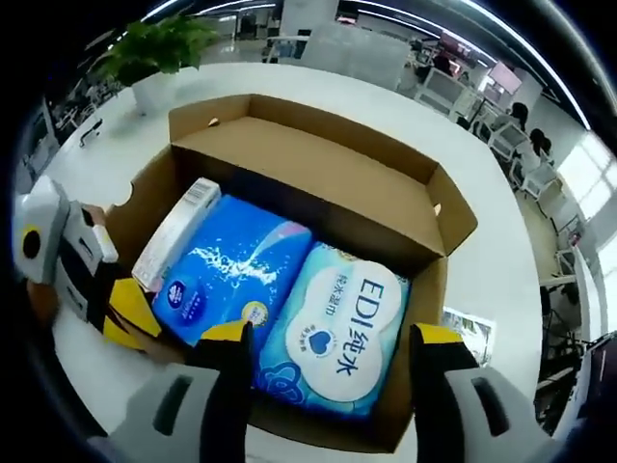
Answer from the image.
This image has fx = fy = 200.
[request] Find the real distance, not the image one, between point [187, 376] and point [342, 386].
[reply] 84 millimetres
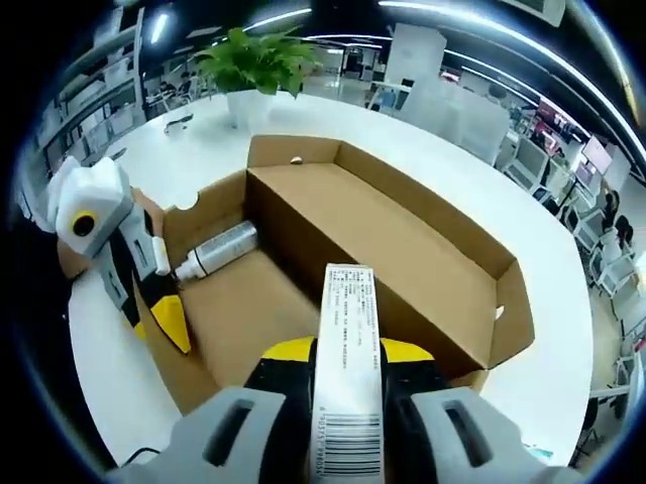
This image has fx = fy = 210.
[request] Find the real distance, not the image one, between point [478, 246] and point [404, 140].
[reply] 485 millimetres
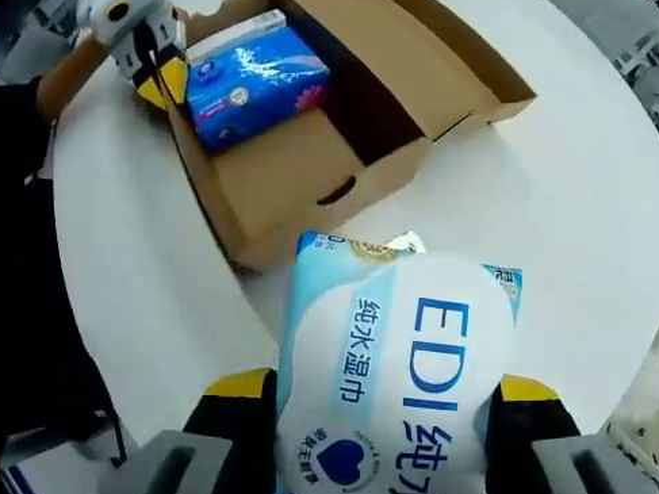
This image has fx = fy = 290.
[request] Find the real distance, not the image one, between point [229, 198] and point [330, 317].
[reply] 231 millimetres
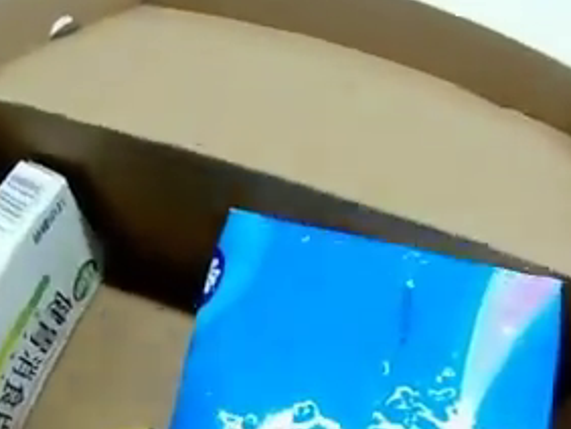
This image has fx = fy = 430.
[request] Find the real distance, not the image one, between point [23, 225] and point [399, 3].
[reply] 221 millimetres
